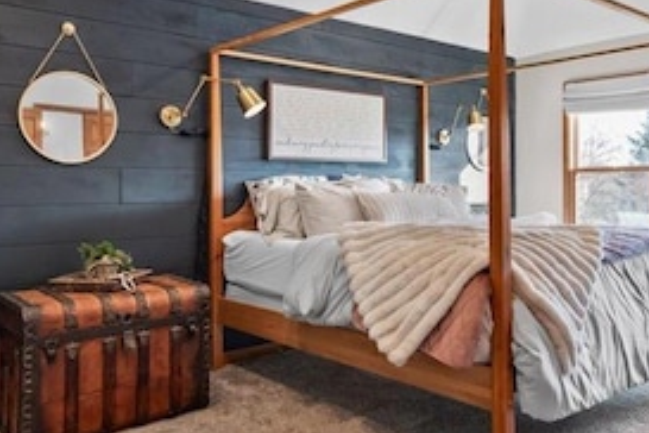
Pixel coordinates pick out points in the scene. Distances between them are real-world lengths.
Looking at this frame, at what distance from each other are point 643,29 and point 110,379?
190 inches

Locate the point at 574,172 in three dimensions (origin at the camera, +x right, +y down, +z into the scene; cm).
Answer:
(233, -42, 588)

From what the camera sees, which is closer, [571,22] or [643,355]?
[643,355]

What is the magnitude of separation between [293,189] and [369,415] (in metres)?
1.57

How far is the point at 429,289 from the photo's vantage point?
263 cm

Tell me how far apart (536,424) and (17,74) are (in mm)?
3172

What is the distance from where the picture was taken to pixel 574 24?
552cm

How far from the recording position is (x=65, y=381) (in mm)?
2975

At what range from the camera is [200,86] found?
13.6ft

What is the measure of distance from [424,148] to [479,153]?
70 centimetres

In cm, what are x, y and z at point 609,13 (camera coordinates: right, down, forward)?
(241, -171, 524)

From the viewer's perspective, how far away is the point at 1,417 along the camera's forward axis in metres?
3.18

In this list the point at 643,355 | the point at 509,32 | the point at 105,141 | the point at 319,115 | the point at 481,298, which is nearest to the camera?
the point at 481,298

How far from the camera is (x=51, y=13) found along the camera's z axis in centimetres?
354

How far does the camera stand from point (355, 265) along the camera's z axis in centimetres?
299

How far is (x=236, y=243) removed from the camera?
4.06 metres

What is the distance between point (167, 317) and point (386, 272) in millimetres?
1151

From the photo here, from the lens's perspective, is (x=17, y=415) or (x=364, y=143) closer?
(x=17, y=415)

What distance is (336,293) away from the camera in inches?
122

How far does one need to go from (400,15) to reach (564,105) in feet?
5.95

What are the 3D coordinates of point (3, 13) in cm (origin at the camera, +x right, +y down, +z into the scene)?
(-164, -106, 339)

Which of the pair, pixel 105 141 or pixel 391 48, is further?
pixel 391 48

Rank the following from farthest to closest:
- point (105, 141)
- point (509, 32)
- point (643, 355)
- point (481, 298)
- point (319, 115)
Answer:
point (509, 32), point (319, 115), point (105, 141), point (643, 355), point (481, 298)
